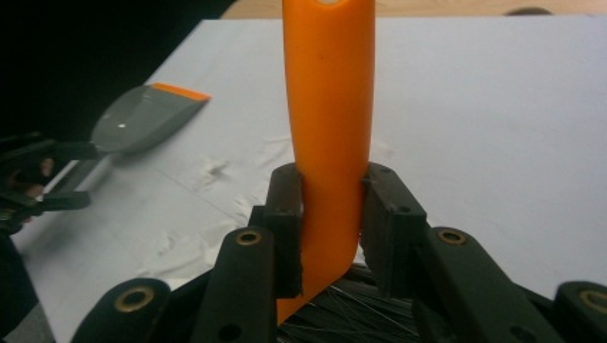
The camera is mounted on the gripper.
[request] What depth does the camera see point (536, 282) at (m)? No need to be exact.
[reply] 0.18 m
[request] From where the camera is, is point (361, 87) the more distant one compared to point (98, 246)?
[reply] no
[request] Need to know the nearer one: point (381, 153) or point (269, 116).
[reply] point (381, 153)
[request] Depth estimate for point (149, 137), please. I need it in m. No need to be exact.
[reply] 0.44 m
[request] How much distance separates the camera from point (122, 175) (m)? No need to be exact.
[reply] 0.44 m
